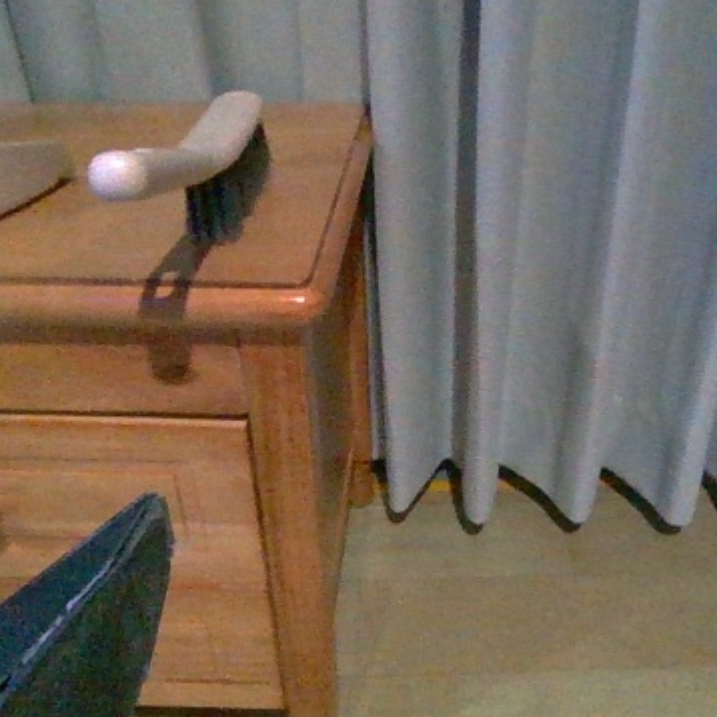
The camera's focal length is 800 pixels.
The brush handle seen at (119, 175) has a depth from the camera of 36.0 centimetres.
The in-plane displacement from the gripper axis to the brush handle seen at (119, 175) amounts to 14.7 centimetres to the left and 4.3 centimetres down.
